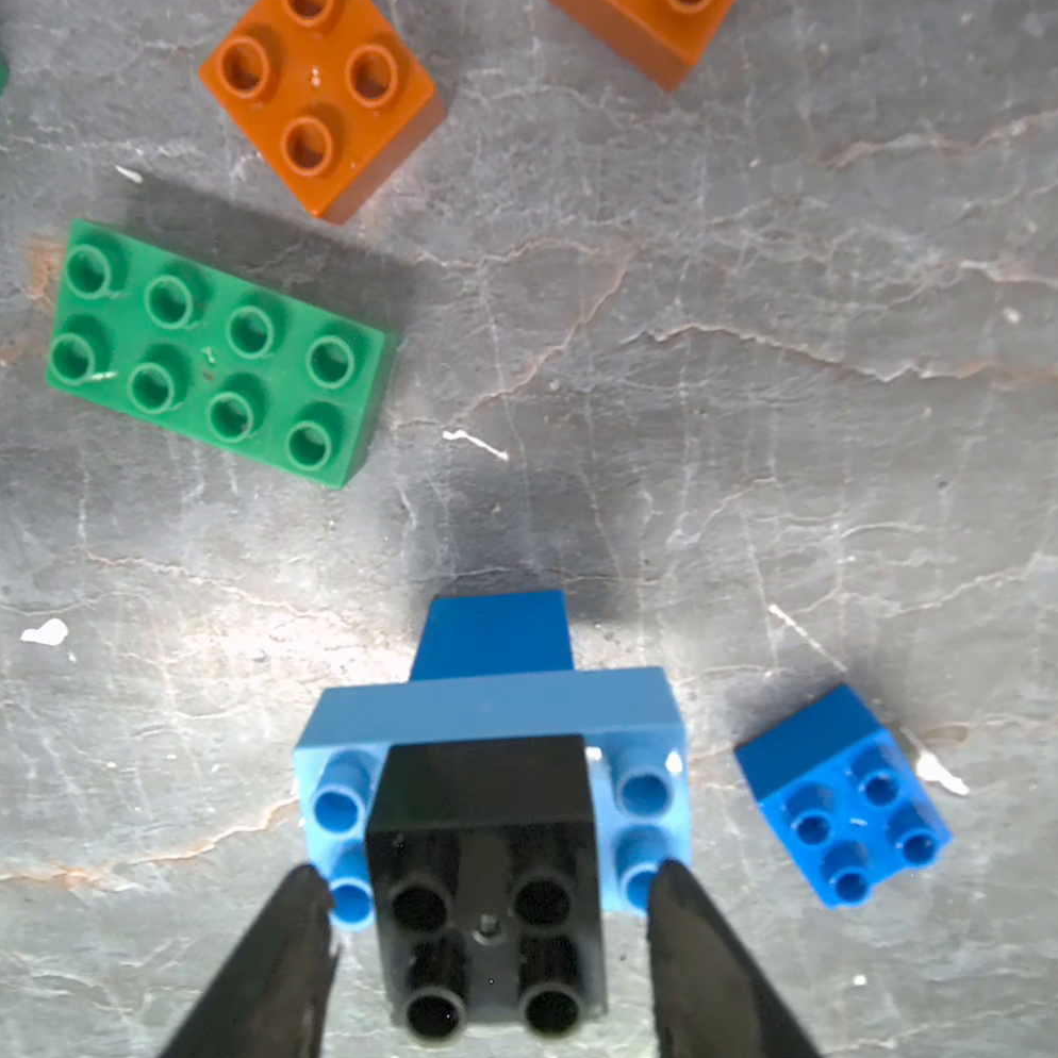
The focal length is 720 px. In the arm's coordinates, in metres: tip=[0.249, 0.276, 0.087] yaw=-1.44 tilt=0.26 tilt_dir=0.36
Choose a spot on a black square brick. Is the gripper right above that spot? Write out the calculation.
Black square brick: at (489, 959)
Spot straight below the gripper: (493, 895)
Offset right in the image ≈ 0.000 m
Offset up in the image ≈ -0.010 m
Image right, in the arm's axes = (cos(yaw), sin(yaw)) = (cos(-1.44), sin(-1.44)) = (0.130, -0.991)
Image up, in the arm's axes = (-sin(yaw), cos(yaw)) = (0.991, 0.130)
Move = offset right · image right + offset up · image up = 0.000 · (0.130, -0.991) + (-0.010) · (0.991, 0.130) = (-0.010, -0.001) m
New position = tip + move = (0.249, 0.276) + (-0.010, -0.001) = (0.239, 0.275) m
Distance to move = √((-0.010)² + (-0.001)²) = 0.010 m
Lined up (within 0.02 m)? 0.010 < 0.02, so yes
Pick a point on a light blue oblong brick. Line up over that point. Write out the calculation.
Light blue oblong brick: at (489, 715)
Spot straight below the gripper: (493, 895)
Offset right in the image ≈ -0.003 m
Offset up in the image ≈ 0.010 m
Image right, in the arm's axes = (cos(yaw), sin(yaw)) = (cos(-1.44), sin(-1.44)) = (0.130, -0.991)
Image up, in the arm's axes = (-sin(yaw), cos(yaw)) = (0.991, 0.130)
Move = offset right · image right + offset up · image up = -0.003 · (0.130, -0.991) + 0.010 · (0.991, 0.130) = (0.010, 0.004) m
New position = tip + move = (0.249, 0.276) + (0.010, 0.004) = (0.259, 0.280) m
Distance to move = √(0.010² + 0.004²) = 0.011 m
Lined up before moving (within 0.02 m)? 0.011 < 0.02, so yes
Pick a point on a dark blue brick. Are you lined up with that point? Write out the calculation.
Dark blue brick: at (489, 631)
Spot straight below the gripper: (493, 895)
Offset right in the image ≈ -0.005 m
Offset up in the image ≈ 0.010 m
Image right, in the arm's axes = (cos(yaw), sin(yaw)) = (cos(-1.44), sin(-1.44)) = (0.130, -0.991)
Image up, in the arm's axes = (-sin(yaw), cos(yaw)) = (0.991, 0.130)
Move = offset right · image right + offset up · image up = -0.005 · (0.130, -0.991) + 0.010 · (0.991, 0.130) = (0.009, 0.006) m
New position = tip + move = (0.249, 0.276) + (0.009, 0.006) = (0.258, 0.282) m
Distance to move = √(0.009² + 0.006²) = 0.011 m
Lined up (within 0.02 m)? 0.011 < 0.02, so yes
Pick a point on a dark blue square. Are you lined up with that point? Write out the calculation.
Dark blue square: at (844, 808)
Spot straight below the gripper: (493, 895)
Offset right in the image ≈ 0.074 m
Offset up in the image ≈ -0.026 m, ignoring height (the point only appears above the landing spot because of the viewpoint)
Image right, in the arm's axes = (cos(yaw), sin(yaw)) = (cos(-1.44), sin(-1.44)) = (0.130, -0.991)
Image up, in the arm's axes = (-sin(yaw), cos(yaw)) = (0.991, 0.130)
Move = offset right · image right + offset up · image up = 0.074 · (0.130, -0.991) + (-0.026) · (0.991, 0.130) = (-0.016, -0.077) m
New position = tip + move = (0.249, 0.276) + (-0.016, -0.077) = (0.233, 0.199) m
Distance to move = √((-0.016)² + (-0.077)²) = 0.079 m
Lined up (within 0.02 m)? 0.079 ≥ 0.02, so no
